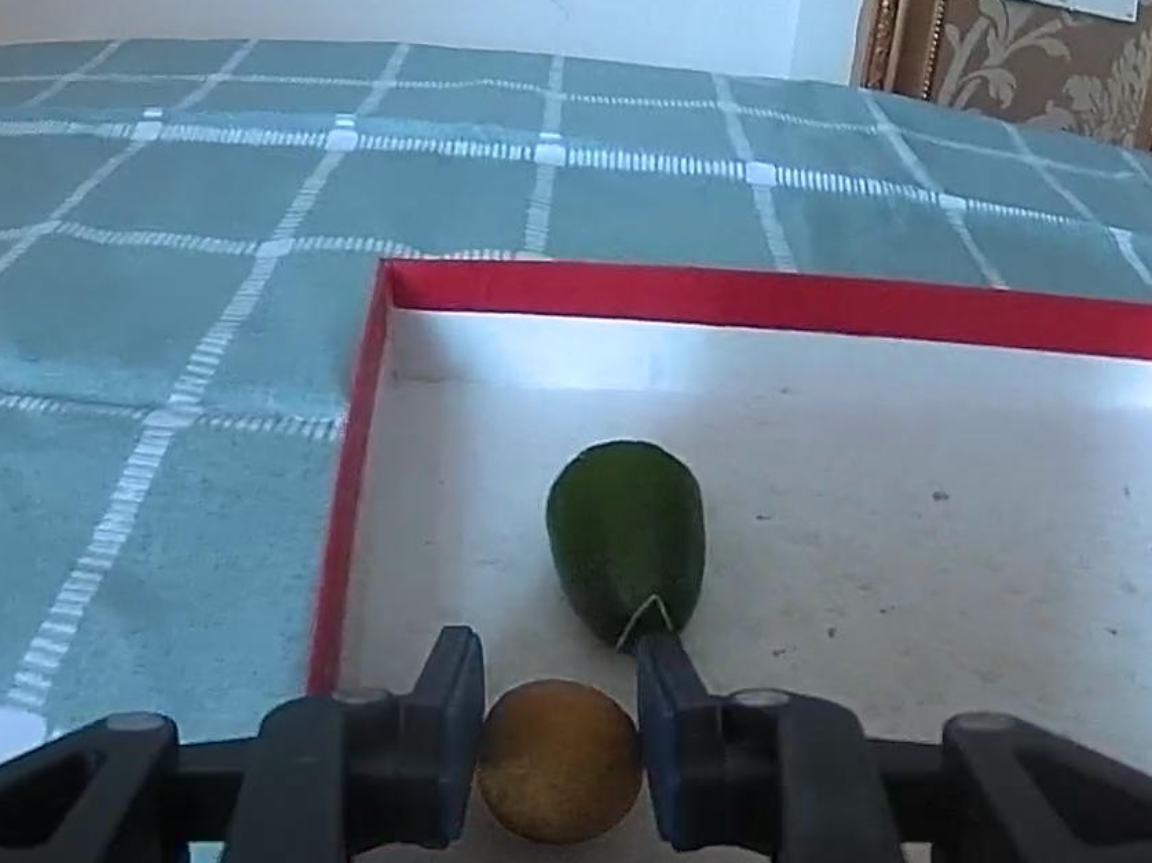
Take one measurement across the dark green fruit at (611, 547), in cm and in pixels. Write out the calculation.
Actual size ≈ 2.9 cm
Opposite edges: (553, 558), (704, 530)
Size in the image = √((704 - 553)² + (558 - 530)²) = 154 px
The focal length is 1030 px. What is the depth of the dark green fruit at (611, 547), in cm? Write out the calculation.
Distance = focal length · actual size / size in the image = 1030 · 2.9 / 154 = 19.4 cm
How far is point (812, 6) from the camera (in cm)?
79.5
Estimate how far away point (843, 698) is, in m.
0.187
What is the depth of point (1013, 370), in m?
0.278
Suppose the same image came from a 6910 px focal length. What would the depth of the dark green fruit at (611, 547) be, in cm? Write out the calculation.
Distance = focal length · actual size / size in the image = 6910 · 2.9 / 154 = 130.1 cm
